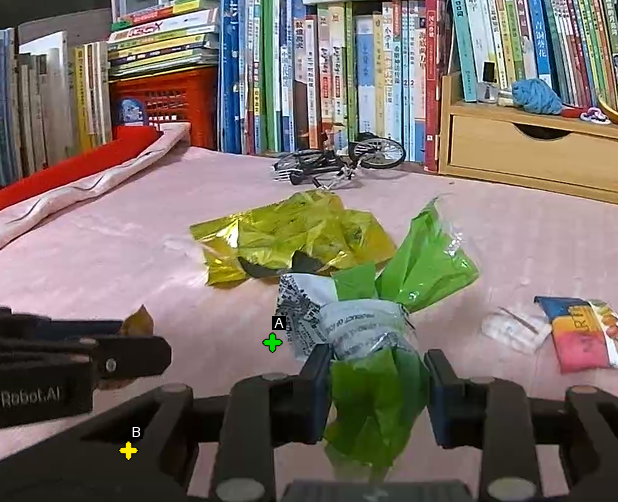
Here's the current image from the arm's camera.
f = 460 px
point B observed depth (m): 0.066
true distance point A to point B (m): 0.236
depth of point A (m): 0.300
